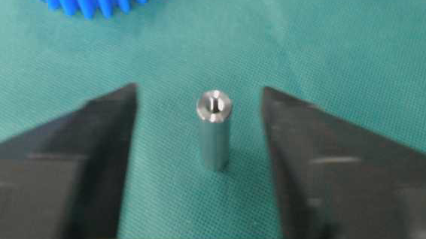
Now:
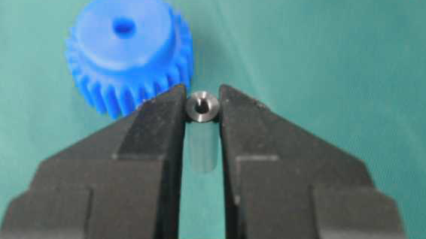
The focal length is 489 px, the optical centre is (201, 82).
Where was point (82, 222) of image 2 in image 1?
on the gripper
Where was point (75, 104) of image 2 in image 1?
out of view
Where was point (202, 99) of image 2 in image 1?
moved
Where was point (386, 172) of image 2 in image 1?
[423, 82]
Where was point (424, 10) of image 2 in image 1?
out of view
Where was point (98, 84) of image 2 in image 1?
out of view
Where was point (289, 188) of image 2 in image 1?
on the gripper
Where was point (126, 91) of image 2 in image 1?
out of view
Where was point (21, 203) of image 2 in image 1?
on the gripper
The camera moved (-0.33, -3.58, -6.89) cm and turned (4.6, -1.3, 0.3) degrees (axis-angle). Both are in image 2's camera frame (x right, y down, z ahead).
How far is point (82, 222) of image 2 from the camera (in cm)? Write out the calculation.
Match in image 1: it moves with the camera, so can't triangulate
Estimated depth: about 7.8 cm
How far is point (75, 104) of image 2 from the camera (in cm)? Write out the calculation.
Match in image 1: out of view, so can't triangulate
Estimated depth: about 32.0 cm
